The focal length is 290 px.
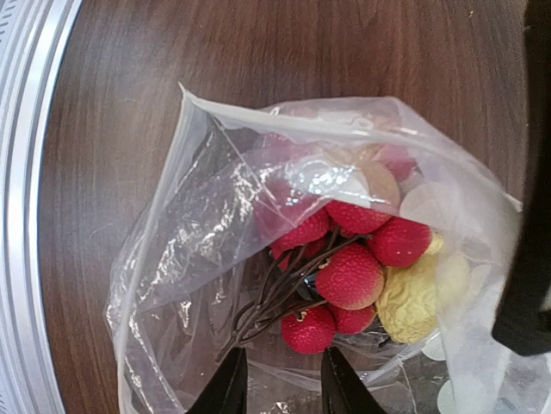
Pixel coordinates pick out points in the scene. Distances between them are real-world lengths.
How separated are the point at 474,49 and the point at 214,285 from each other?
0.34 meters

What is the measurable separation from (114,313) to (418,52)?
0.35 m

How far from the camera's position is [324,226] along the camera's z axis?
0.16 meters

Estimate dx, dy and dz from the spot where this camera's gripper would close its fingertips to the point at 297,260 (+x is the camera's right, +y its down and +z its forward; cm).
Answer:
(0.9, -2.2, 7.7)

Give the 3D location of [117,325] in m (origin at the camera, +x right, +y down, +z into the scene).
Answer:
(-0.134, 0.099, 0.202)

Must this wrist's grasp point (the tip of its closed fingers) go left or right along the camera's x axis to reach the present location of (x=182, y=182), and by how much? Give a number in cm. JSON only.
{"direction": "left", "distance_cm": 7.3}

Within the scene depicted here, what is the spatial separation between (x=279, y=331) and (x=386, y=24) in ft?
0.93

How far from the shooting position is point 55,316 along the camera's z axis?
195 millimetres

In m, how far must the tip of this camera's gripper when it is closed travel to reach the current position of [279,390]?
0.17

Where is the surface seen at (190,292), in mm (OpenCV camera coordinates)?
(-65, 64, 200)

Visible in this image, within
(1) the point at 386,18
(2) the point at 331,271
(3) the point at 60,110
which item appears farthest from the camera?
(1) the point at 386,18

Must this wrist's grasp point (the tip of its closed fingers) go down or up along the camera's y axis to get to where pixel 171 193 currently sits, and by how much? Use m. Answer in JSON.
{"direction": "up", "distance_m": 0.063}

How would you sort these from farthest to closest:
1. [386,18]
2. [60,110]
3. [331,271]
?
[386,18]
[60,110]
[331,271]

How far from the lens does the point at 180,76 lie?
205 mm

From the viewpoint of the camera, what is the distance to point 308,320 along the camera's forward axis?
0.18 metres

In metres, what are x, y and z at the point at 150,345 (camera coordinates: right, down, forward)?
(-0.108, 0.116, 0.208)

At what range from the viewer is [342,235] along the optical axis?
165 millimetres

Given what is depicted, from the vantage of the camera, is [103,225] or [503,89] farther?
[503,89]

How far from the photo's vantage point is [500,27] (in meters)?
0.24

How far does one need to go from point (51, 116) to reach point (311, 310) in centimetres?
26.3

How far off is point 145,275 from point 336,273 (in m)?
0.14

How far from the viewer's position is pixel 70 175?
0.642 feet

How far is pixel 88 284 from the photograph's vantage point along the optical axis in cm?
19.9

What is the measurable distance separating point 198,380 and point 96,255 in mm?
135

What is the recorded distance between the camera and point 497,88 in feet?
0.78

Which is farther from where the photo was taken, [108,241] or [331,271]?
[108,241]

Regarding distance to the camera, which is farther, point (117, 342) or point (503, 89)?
point (503, 89)
